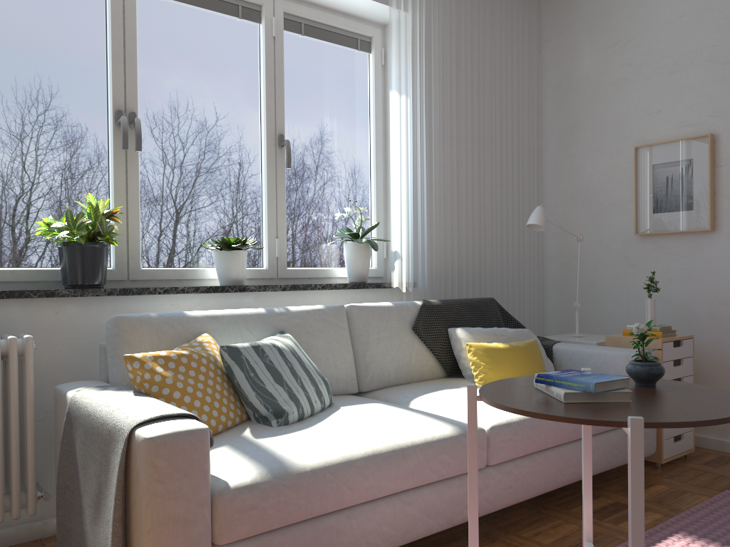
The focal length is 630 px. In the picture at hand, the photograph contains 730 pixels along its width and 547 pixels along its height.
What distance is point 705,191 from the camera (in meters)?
3.43

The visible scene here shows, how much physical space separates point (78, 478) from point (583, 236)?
9.69 feet

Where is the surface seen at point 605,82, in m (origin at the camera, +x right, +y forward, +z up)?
(1.50, 3.93, 1.26)

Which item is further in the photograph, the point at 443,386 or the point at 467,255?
the point at 467,255

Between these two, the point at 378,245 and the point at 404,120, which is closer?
the point at 404,120

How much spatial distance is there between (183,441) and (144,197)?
5.39ft

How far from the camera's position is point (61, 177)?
266 centimetres

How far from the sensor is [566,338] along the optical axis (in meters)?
3.61

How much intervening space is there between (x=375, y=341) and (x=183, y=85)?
59.6 inches

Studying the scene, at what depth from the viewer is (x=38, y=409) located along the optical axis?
238 centimetres

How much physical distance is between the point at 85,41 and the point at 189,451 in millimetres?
2018

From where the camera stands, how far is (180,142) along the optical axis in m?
2.99

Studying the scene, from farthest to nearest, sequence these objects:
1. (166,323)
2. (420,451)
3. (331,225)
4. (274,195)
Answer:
(331,225), (274,195), (166,323), (420,451)

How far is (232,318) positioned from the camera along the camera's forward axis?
2.51 metres

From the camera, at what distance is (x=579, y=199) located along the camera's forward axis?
4.09 metres

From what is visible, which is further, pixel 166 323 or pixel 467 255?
pixel 467 255

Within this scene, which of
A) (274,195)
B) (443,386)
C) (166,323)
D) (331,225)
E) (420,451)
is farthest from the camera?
(331,225)

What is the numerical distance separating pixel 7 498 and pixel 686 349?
311 centimetres

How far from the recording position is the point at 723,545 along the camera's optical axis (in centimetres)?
222

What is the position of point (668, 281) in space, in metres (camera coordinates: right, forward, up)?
(1.75, 3.64, 0.02)

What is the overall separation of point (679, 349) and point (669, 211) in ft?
2.78

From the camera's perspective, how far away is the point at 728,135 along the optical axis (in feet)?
11.1

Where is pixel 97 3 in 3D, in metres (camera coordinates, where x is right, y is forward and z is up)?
(-1.17, 2.75, 1.23)
